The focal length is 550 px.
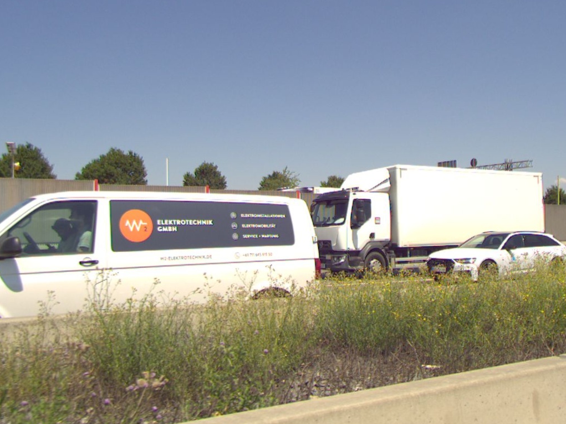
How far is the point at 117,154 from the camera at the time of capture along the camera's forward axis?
76260 millimetres

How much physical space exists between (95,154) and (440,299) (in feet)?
257

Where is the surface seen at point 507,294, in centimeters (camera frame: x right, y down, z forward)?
(210, 74, 504)

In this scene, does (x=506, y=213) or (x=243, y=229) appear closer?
(x=243, y=229)

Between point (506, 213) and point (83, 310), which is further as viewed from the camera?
point (506, 213)

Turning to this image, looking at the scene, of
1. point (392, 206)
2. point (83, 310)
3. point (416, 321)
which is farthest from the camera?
point (392, 206)

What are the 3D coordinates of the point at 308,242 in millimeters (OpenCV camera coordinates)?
(346, 405, 7393)

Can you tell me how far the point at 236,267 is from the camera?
22.4 ft

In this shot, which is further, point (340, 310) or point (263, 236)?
point (263, 236)

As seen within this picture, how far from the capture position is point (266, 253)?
7049 millimetres

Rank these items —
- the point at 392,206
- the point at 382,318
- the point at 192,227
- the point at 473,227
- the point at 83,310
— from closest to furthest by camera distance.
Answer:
1. the point at 382,318
2. the point at 83,310
3. the point at 192,227
4. the point at 392,206
5. the point at 473,227

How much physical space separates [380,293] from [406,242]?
15.1m

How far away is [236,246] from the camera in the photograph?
22.4ft

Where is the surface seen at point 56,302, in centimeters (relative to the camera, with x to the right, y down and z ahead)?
(-250, 96, 609)

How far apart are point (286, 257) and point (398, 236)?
11206 millimetres

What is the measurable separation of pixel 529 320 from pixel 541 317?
0.33ft

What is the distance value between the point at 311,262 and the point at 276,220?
2.39 ft

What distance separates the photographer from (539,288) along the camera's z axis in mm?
4284

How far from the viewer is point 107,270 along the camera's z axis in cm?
609

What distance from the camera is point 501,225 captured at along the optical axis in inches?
779

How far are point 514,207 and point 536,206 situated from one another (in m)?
1.33

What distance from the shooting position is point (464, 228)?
18.9 metres

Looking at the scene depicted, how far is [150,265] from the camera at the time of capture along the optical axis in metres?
6.31
